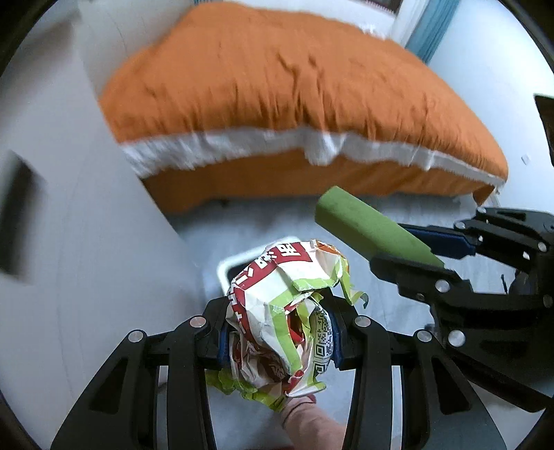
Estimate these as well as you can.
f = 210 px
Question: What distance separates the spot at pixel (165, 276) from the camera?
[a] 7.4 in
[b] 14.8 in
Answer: [b]

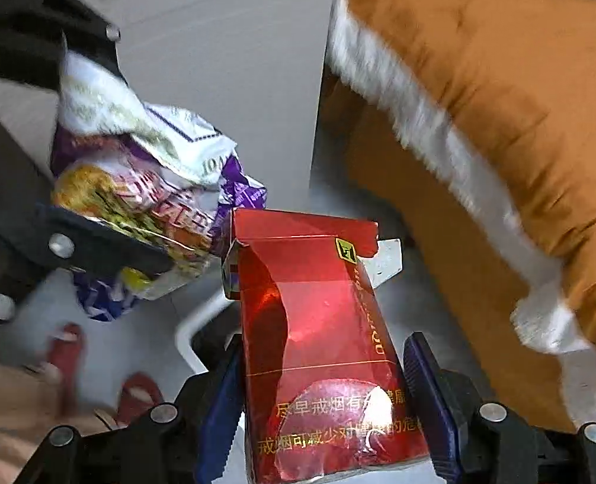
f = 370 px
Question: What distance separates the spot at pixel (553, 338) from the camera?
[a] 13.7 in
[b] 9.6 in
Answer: [a]

